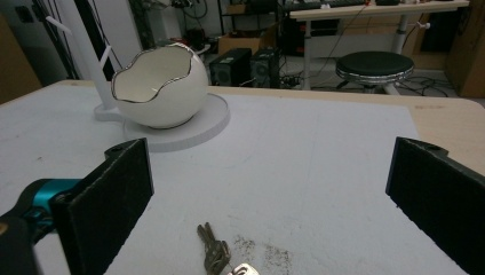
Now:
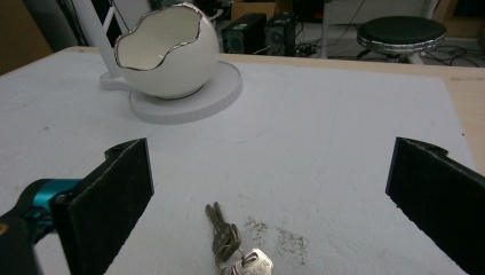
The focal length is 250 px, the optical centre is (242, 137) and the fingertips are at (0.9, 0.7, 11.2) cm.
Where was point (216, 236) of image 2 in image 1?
[208, 253]
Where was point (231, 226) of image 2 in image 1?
[222, 243]
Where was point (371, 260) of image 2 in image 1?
[349, 269]
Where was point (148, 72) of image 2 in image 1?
[142, 104]
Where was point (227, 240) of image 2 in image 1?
[217, 255]
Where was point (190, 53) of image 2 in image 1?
[182, 87]
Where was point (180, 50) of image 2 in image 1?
[173, 85]
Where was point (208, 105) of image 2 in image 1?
[199, 134]
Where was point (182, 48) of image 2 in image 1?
[175, 83]
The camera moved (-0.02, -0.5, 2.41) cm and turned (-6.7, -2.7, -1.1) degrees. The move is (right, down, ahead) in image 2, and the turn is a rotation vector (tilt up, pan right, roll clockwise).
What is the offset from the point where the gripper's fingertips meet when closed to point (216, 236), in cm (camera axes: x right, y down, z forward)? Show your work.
Match in image 1: (208, 253)
Lens distortion: small
Corrected for the turn = (208, 253) rotated by (6.7, 2.7, 1.1) degrees = (219, 218)
Parallax in y = 218 − 236 = -18 px
Pixels from centre = 218 − 137 = 81 px
Depth = (focal length × move down − pixels from centre × move ahead) ÷ parallax = (250 × (-0.5) − 81 × 2.41) ÷ (-18) = (-125 − 195.21) ÷ (-18) = -320.21 ÷ (-18) = 17.8 cm
Right of the camera = (x − centre x) × depth ÷ focal length = (216 − 242) × 17.8 ÷ 250 = -1.9 cm
Down from the camera = (y − centre y) × depth ÷ focal length = (236 − 137) × 17.8 ÷ 250 = 7.0 cm
Offset = (right, down, depth) − fingertips = (-1.9, 7.0, 17.8) − (0.9, 0.7, 11.2) = (-2.8, 6.3, 6.6) cm
Would the fingertips close on that exact spot? no
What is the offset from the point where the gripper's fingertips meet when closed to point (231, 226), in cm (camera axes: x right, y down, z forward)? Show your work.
Match in image 1: (222, 243)
Lens distortion: small
Corrected for the turn = (222, 243) rotated by (6.7, 2.7, 1.1) degrees = (233, 209)
Parallax in y = 209 − 226 = -17 px
Pixels from centre = 209 − 137 = 72 px
Depth = (focal length × move down − pixels from centre × move ahead) ÷ parallax = (250 × (-0.5) − 72 × 2.41) ÷ (-17) = (-125 − 173.52) ÷ (-17) = -298.52 ÷ (-17) = 17.6 cm
Right of the camera = (x − centre x) × depth ÷ focal length = (231 − 242) × 17.6 ÷ 250 = -0.8 cm
Down from the camera = (y − centre y) × depth ÷ focal length = (226 − 137) × 17.6 ÷ 250 = 6.3 cm
Offset = (right, down, depth) − fingertips = (-0.8, 6.3, 17.6) − (0.9, 0.7, 11.2) = (-1.7, 5.6, 6.4) cm
Would the fingertips close on that exact spot? no
